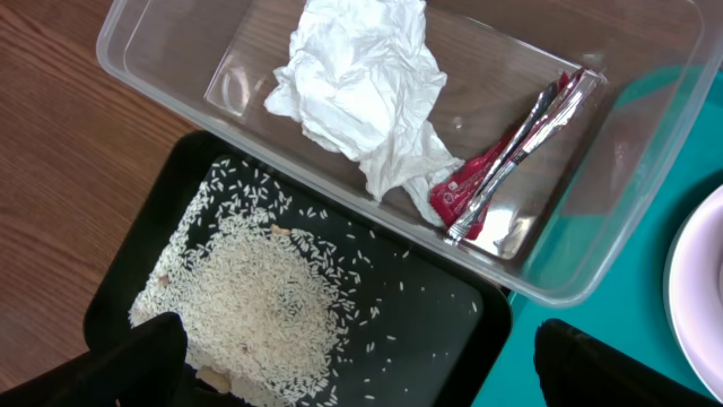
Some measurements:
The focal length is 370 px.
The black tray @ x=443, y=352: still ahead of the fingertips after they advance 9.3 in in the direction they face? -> No
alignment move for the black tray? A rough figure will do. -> Right: 2 in / down: 6 in
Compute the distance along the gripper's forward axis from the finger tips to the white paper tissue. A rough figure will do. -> Approximately 8 in
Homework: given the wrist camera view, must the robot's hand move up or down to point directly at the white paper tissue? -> Up
